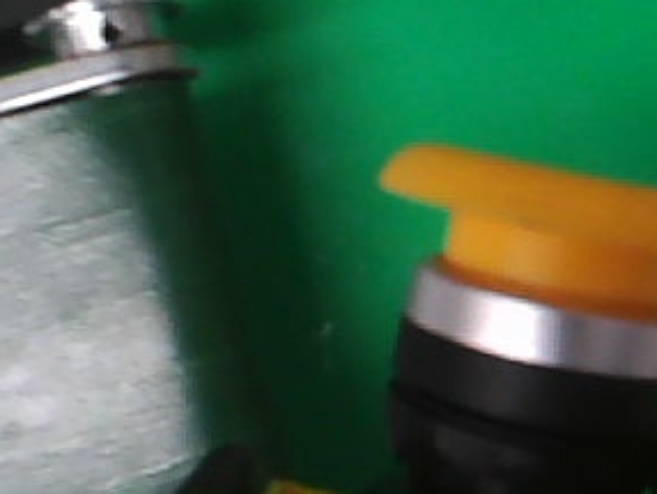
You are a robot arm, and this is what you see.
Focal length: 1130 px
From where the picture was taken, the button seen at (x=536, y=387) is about 10.0 centimetres away.
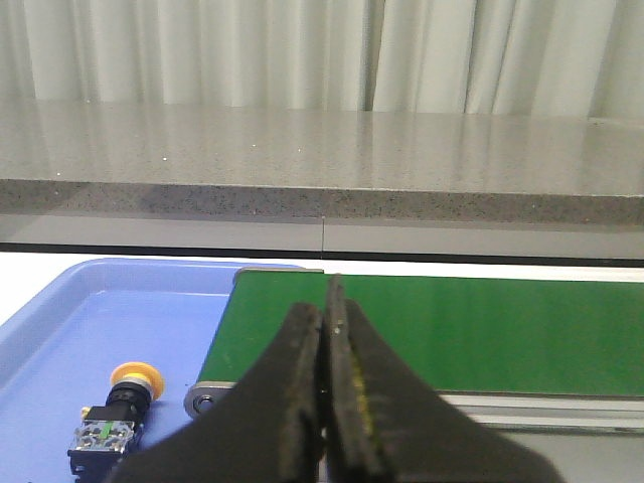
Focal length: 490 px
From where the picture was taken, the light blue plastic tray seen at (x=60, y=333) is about 45.7 centimetres away.
